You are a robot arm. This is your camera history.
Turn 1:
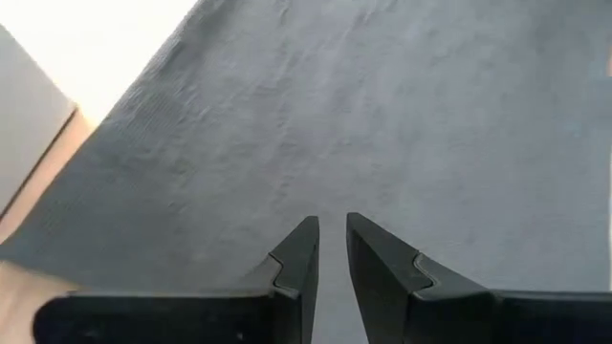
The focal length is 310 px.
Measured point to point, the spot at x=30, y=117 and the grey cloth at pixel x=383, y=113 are 20.9 centimetres apart.
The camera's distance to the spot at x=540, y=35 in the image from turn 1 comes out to 31.0 centimetres.
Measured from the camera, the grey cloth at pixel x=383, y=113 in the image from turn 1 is 23.2 centimetres away.
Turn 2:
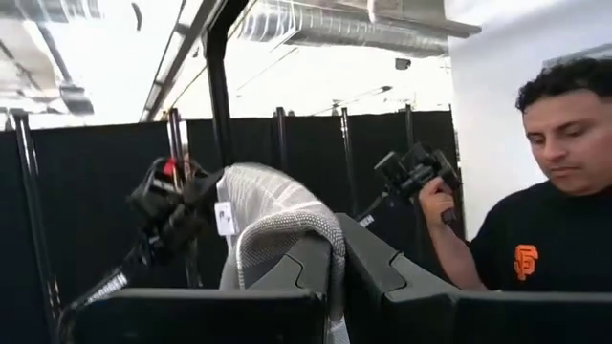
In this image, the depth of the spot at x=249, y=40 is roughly 245.4 centimetres.
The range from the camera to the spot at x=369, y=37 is 275.5 centimetres.
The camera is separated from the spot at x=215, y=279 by 120.6 centimetres.
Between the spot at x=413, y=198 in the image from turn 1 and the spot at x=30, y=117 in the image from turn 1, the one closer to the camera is the spot at x=30, y=117 in the image from turn 1.
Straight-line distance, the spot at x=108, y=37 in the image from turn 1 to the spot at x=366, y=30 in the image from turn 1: 18.6 centimetres.
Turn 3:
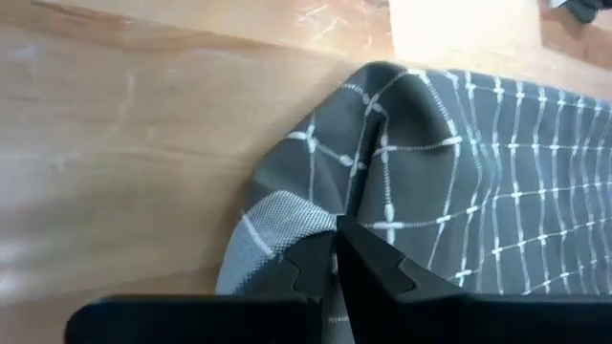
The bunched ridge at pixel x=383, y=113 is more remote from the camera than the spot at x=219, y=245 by 2.7 centimetres.
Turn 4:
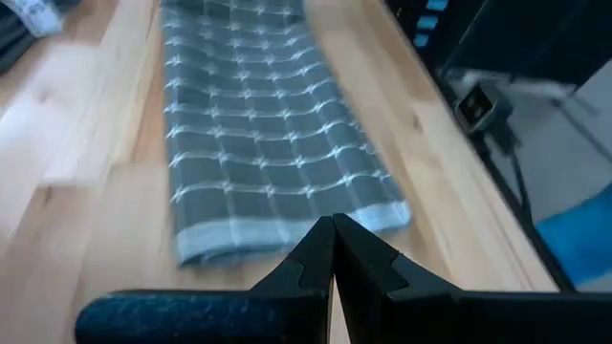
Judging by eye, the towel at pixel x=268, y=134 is 29.1 centimetres from the camera.
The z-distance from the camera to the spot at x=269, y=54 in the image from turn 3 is 13.0 centimetres.
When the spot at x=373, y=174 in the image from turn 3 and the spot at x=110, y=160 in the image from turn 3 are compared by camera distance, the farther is the spot at x=373, y=174 in the image from turn 3.
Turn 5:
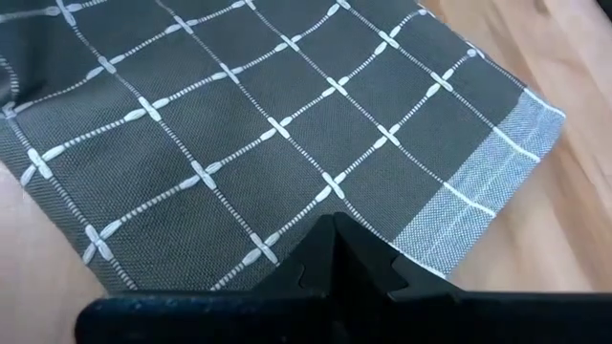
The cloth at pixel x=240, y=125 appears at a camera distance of 11.9 centimetres.
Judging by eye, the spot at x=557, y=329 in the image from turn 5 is 3.5 centimetres from the camera.
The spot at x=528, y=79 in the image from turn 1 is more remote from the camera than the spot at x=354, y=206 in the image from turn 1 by 8.2 centimetres.
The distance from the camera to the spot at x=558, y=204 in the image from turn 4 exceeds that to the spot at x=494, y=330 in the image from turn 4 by 144.9 centimetres.
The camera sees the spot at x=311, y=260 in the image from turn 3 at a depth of 7.0 centimetres.
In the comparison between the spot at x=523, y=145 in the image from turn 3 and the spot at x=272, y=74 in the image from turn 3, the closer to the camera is the spot at x=272, y=74 in the image from turn 3.
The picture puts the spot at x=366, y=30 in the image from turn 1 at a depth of 25.2 centimetres.
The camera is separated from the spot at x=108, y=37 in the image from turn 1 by 19.6 centimetres.
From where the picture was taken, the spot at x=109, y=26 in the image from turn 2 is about 203.0 centimetres away.
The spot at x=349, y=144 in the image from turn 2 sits 168.4 centimetres from the camera.
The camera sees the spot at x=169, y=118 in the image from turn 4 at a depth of 27.0 centimetres.
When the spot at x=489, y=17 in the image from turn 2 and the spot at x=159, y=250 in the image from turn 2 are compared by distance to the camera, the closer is the spot at x=159, y=250 in the image from turn 2.
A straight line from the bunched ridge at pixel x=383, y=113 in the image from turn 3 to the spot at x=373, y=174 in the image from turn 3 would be 2.9 centimetres long.
